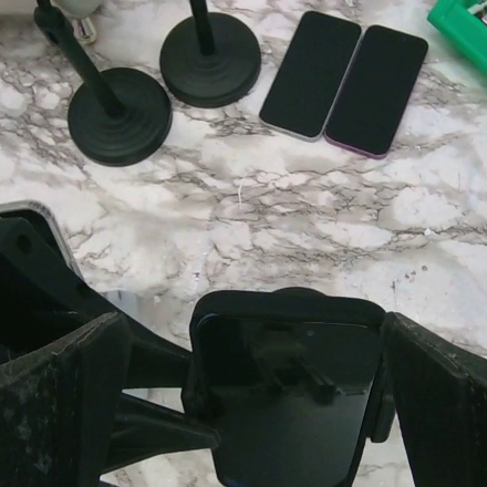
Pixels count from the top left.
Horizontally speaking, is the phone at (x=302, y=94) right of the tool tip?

yes

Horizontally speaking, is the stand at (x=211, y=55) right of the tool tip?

no

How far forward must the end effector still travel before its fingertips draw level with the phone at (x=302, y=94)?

35.6 cm forward.

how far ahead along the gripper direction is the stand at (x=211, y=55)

I'd say 39.0 cm.

